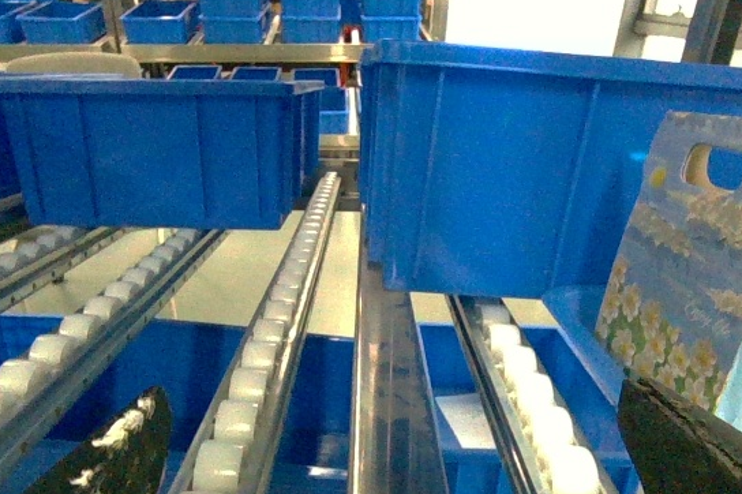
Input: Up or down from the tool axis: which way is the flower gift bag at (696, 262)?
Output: Shift down.
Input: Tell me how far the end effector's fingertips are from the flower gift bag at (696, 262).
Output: Estimated at 0.222m.
